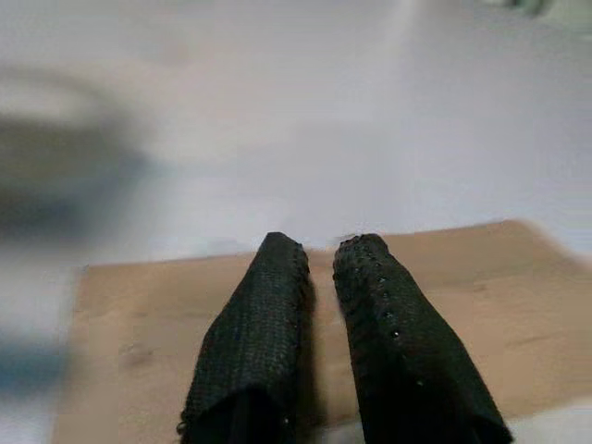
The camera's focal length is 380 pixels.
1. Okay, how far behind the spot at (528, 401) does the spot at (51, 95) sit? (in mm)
64 mm
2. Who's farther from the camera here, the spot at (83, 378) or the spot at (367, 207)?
The spot at (367, 207)
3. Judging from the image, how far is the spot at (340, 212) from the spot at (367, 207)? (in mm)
12 mm
